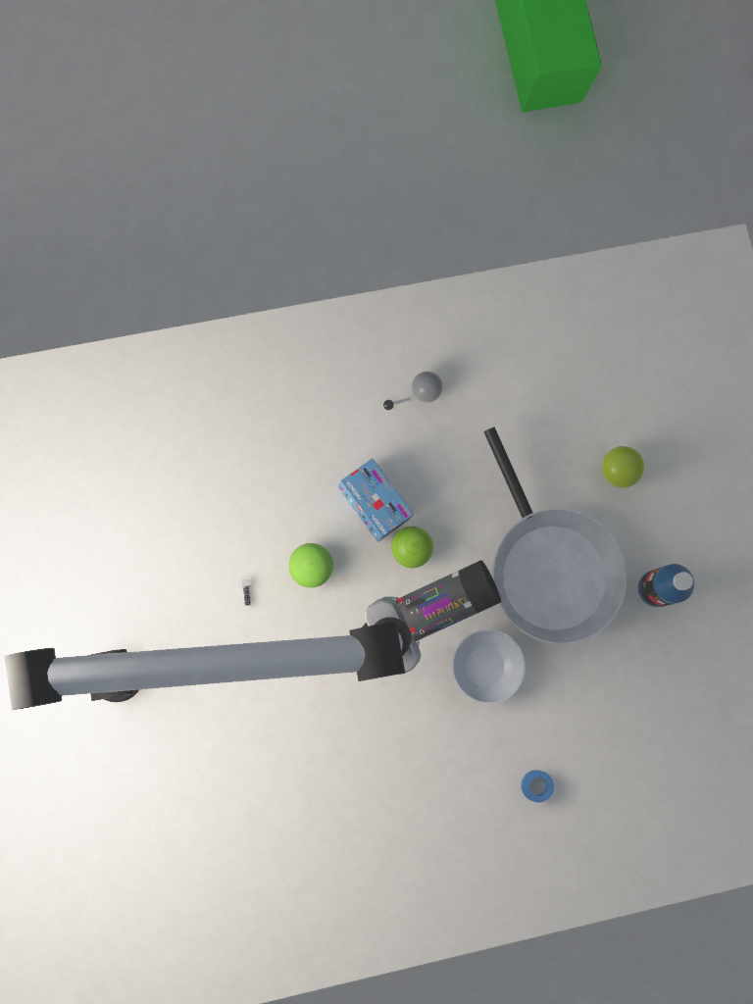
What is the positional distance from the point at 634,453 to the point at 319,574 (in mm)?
601

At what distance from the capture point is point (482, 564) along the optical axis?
6.932ft

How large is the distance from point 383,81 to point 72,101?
0.76 m

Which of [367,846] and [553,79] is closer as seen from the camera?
[367,846]

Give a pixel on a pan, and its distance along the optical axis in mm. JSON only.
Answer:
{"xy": [556, 568], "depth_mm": 2334}

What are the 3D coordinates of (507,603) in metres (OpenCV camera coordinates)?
(0.231, 0.179, 2.304)

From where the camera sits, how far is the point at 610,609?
2303mm

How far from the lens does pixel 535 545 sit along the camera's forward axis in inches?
92.01

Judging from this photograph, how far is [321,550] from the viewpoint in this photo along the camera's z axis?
2.25 metres

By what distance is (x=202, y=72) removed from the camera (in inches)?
125.34

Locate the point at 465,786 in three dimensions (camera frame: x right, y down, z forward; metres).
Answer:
(0.154, 0.495, 2.267)

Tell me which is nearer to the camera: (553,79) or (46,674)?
(46,674)

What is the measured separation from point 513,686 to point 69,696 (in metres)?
0.77

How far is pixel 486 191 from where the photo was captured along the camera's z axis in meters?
3.20

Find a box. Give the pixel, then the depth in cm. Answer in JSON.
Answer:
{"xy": [375, 500], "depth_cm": 225.0}

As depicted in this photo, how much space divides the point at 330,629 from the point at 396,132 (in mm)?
1460

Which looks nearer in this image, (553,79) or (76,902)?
(76,902)

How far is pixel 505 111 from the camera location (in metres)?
3.24

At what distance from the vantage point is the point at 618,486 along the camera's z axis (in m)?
2.33
